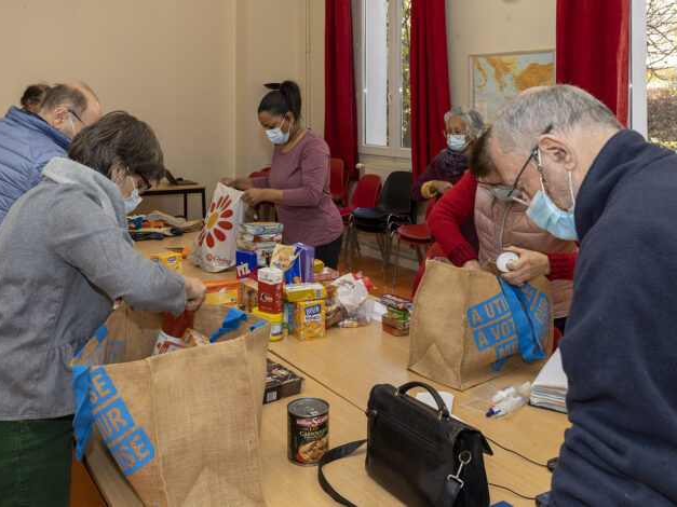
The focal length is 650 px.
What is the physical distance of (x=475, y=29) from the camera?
5.24 metres

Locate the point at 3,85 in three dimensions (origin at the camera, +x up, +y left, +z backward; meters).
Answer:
(1.56, 3.10, -5.92)

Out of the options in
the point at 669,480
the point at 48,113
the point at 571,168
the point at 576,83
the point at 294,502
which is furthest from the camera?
the point at 576,83

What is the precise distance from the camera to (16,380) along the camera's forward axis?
1365mm

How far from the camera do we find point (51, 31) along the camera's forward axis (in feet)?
19.9

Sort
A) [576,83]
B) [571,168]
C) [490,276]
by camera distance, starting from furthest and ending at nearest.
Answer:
[576,83]
[490,276]
[571,168]

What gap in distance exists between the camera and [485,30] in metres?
5.16

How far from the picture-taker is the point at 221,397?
48.5 inches

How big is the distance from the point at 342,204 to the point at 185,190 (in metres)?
1.55

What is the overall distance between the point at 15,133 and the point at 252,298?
945mm

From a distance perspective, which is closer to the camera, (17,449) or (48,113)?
(17,449)

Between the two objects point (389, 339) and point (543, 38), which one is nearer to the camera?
point (389, 339)

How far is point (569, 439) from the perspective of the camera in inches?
37.6

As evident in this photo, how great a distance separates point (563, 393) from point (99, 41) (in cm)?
600

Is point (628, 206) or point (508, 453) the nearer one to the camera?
point (628, 206)

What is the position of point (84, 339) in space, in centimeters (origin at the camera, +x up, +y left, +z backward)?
(-19, 58, -145)

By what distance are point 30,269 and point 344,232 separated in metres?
5.57

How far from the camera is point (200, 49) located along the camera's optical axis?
270 inches

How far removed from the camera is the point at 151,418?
1.19 m

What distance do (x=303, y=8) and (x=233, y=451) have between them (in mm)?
6594

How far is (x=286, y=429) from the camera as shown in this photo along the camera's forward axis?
157 cm

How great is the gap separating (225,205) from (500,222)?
54.4 inches

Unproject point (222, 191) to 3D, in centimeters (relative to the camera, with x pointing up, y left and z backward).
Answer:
(30, 57, -316)
